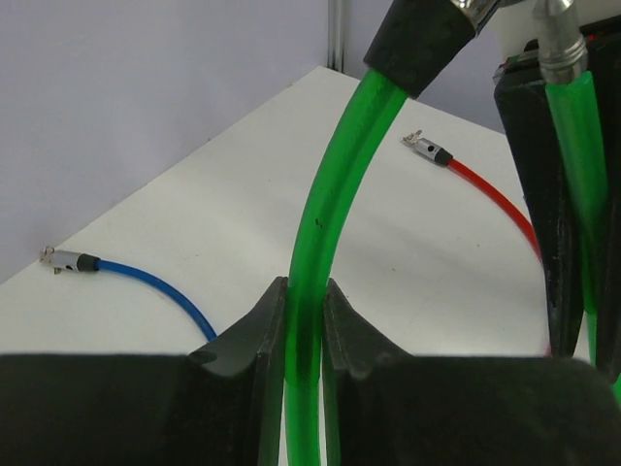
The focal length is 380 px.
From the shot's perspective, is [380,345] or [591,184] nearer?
[380,345]

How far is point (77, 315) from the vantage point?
18.49 inches

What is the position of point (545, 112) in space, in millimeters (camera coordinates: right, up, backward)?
(87, 47, -139)

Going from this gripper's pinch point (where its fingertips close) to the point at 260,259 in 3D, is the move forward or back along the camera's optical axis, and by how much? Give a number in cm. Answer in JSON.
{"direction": "forward", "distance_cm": 36.6}

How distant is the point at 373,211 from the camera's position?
0.563 meters

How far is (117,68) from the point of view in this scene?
484 mm

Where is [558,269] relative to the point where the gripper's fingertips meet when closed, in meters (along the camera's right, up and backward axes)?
(0.104, 0.006, -0.003)

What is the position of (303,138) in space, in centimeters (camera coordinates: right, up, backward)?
(-1.8, 17.9, -67.4)

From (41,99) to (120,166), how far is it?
0.139 meters

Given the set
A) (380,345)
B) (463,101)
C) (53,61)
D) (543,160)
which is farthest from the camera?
(463,101)

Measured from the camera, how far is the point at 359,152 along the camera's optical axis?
4.03 inches

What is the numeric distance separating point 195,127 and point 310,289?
59.3 cm

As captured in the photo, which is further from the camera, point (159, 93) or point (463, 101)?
point (463, 101)

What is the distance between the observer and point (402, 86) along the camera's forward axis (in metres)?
0.095

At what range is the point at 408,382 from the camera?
33mm

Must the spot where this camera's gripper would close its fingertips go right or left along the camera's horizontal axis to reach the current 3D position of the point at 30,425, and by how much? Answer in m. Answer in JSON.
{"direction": "left", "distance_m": 0.019}

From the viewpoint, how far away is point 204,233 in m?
0.546

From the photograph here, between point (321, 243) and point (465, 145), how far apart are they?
62.4 cm

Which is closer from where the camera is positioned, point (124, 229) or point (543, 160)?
point (543, 160)

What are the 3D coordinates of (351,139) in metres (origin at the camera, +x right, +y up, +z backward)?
(0.010, 0.027, -0.102)

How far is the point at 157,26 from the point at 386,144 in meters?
0.392

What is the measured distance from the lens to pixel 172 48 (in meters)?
0.531

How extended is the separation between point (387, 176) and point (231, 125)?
30.7cm

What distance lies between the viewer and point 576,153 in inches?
5.11

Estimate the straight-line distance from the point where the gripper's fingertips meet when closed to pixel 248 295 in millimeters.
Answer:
345

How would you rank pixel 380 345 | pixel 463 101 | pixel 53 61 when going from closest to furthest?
pixel 380 345 < pixel 53 61 < pixel 463 101

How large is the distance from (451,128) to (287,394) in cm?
66.7
